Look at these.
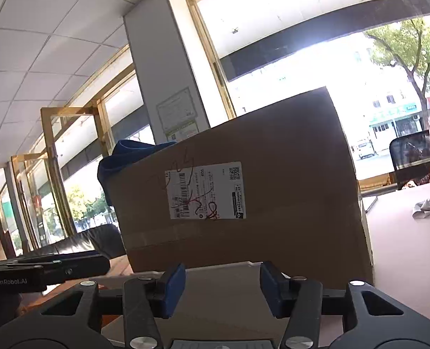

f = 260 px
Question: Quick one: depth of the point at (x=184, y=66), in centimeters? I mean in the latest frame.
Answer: About 179.6 cm.

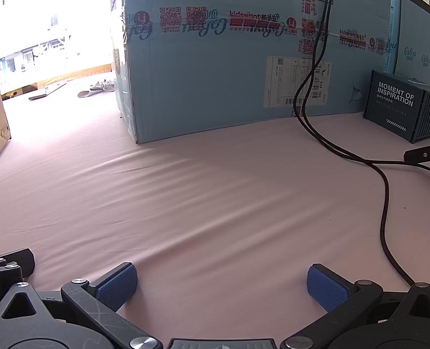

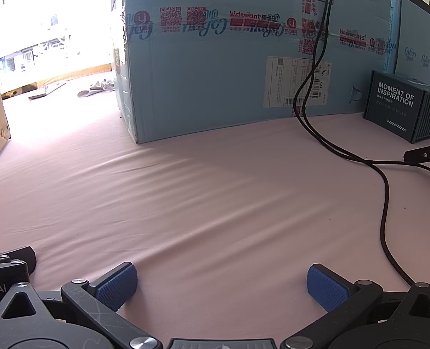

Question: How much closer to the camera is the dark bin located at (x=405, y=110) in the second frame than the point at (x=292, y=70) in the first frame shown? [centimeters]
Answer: 287.7 cm.

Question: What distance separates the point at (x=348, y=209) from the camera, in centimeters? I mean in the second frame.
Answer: About 20.3 cm.

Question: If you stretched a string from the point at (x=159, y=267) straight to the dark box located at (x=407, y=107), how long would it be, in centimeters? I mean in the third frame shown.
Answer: About 43.3 cm.

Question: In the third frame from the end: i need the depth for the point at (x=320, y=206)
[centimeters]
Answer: About 30.0 cm.

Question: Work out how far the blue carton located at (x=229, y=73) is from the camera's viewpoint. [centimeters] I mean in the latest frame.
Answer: About 31.4 cm.

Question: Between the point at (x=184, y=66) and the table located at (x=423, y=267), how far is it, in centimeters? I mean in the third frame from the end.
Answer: About 184.4 cm.

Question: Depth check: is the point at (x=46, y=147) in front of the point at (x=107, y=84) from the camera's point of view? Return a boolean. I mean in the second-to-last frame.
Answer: True

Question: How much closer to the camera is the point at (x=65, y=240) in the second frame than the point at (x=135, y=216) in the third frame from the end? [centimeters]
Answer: 28.0 cm.

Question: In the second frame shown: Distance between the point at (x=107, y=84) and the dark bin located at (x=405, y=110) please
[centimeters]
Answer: About 64.3 cm.

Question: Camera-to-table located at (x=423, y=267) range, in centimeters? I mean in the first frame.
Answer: About 28.9 cm.

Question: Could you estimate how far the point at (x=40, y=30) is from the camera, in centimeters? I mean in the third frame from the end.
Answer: About 163.5 cm.

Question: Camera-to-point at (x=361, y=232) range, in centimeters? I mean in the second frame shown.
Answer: About 17.8 cm.

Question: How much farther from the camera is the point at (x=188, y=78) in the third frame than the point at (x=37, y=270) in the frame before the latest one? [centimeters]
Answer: 15.0 cm.

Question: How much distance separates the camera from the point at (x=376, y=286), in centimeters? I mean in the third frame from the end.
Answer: About 31.0 cm.

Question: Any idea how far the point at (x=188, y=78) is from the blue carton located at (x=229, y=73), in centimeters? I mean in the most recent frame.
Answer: About 5.3 cm.

